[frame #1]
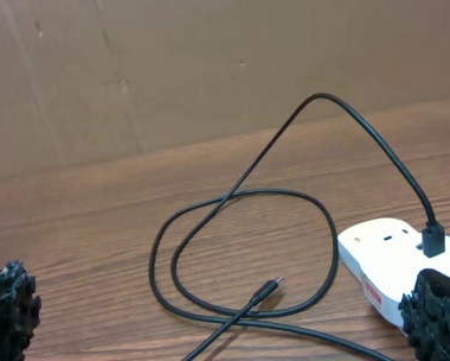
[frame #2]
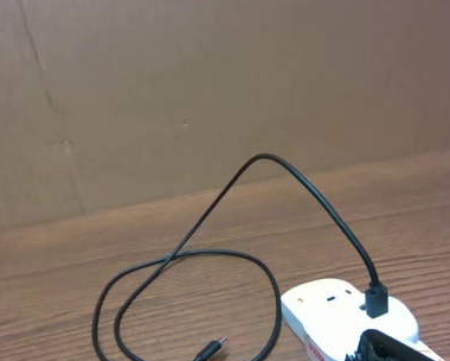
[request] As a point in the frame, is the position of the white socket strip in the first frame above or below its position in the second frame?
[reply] Above.
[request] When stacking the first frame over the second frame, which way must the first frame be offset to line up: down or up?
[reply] Down.
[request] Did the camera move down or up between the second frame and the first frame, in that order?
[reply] Down.
